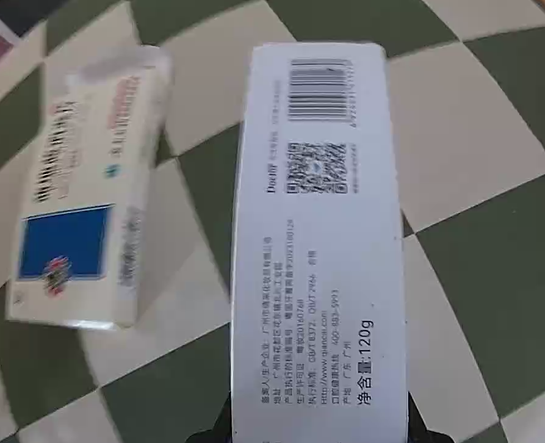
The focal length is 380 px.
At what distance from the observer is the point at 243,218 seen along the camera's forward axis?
0.109 meters

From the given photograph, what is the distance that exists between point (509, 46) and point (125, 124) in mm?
191

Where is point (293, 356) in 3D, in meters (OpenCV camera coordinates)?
(0.005, 0.035, 0.094)

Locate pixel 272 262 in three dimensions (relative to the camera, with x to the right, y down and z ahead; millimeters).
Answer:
(0, 11, 103)

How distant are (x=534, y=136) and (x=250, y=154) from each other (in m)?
0.123

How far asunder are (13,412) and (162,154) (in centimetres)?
15.9

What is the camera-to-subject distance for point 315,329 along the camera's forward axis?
9.6cm

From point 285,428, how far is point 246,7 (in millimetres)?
207

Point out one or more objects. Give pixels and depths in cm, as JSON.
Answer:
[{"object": "long white toothpaste box", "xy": [319, 281], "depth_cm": 9.9}]

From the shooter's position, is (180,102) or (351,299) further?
(180,102)

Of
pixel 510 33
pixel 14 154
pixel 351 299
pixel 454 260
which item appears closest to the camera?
pixel 351 299

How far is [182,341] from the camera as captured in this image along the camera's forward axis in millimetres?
141

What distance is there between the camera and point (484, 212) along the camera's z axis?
131 mm

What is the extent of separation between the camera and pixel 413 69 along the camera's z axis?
0.157 m

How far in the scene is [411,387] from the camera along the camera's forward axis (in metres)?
0.118

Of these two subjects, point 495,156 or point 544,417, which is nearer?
point 544,417

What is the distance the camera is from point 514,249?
0.124 meters

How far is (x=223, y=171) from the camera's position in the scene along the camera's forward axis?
6.27 inches
